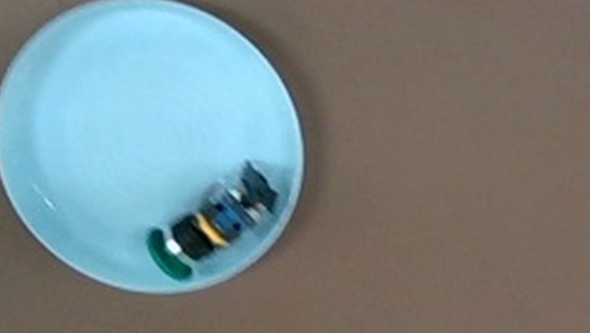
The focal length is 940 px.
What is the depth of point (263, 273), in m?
0.611
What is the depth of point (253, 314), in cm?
61.9
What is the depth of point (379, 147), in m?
0.589
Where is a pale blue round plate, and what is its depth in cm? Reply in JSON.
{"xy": [137, 105], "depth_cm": 57.8}
